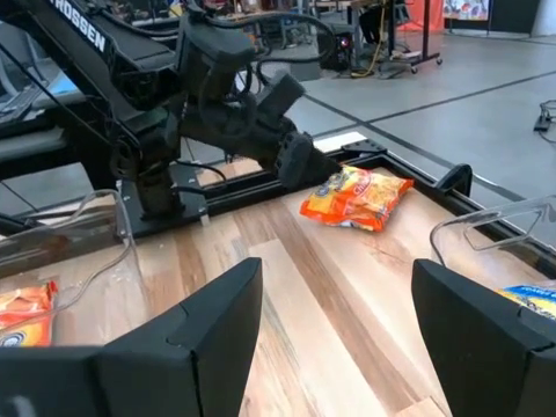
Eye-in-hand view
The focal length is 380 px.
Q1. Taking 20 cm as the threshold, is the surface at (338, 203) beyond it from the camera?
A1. yes

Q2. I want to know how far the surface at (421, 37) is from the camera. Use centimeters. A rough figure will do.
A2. 488 cm

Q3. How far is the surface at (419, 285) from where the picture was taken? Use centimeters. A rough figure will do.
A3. 10 cm

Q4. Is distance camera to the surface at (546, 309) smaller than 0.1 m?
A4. no

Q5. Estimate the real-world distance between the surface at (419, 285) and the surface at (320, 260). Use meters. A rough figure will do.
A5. 0.35 m

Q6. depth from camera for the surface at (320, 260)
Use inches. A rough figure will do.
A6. 18 in

